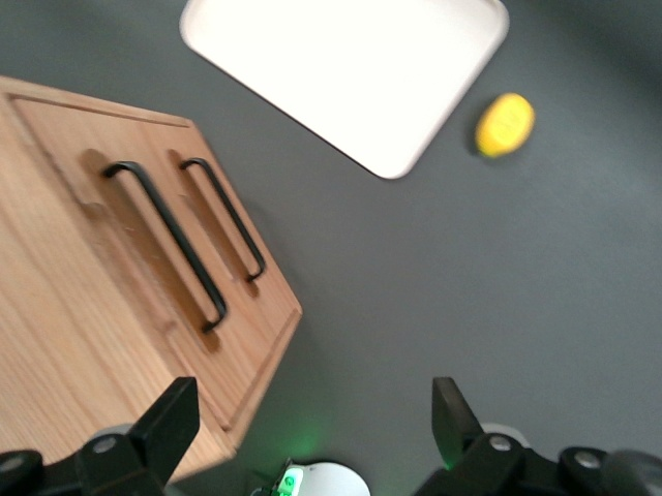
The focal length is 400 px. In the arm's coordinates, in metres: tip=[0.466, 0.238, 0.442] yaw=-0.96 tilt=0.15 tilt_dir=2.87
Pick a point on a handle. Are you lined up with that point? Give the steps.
Handle: pixel (134, 167)
Spot straight below the gripper: (365, 216)
Error right in the picture: about -0.180 m
Error up in the picture: about 0.082 m
Picture right, in the arm's axes = (cos(yaw), sin(yaw)) = (cos(-0.96), sin(-0.96)) = (0.574, -0.819)
Picture up, in the arm's axes = (-sin(yaw), cos(yaw)) = (0.819, 0.574)
Move = error right * picture right + error up * picture up = -0.180 * (0.574, -0.819) + 0.082 * (0.819, 0.574) = (-0.036, 0.194) m
Goal = tip + move = (0.466, 0.238) + (-0.036, 0.194) = (0.430, 0.432) m
Distance to move = sqrt((-0.036)^2 + 0.194^2) = 0.197 m
Lined up (within 0.02 m)? 0.197 >= 0.02, so no
